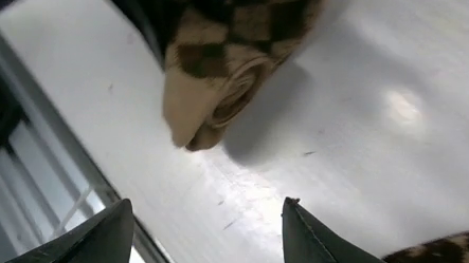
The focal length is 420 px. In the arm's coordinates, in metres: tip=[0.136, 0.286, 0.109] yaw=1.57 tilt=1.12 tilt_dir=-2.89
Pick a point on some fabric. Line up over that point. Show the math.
Fabric: pixel (219, 62)
Spot straight below the gripper: (293, 221)
Error right in the image ≈ -0.021 m
Error up in the image ≈ 0.080 m
Image right, in the arm's axes = (cos(yaw), sin(yaw)) = (cos(1.57), sin(1.57)) = (0.001, 1.000)
Image up, in the arm's axes = (-sin(yaw), cos(yaw)) = (-1.000, 0.001)
Move = error right * image right + error up * image up = -0.021 * (0.001, 1.000) + 0.080 * (-1.000, 0.001) = (-0.080, -0.021) m
Goal = tip + move = (0.136, 0.286) + (-0.080, -0.021) = (0.056, 0.265) m
Length of the move = sqrt((-0.080)^2 + (-0.021)^2) = 0.083 m
Lined up to begin with (within 0.02 m)? 0.083 >= 0.02, so no
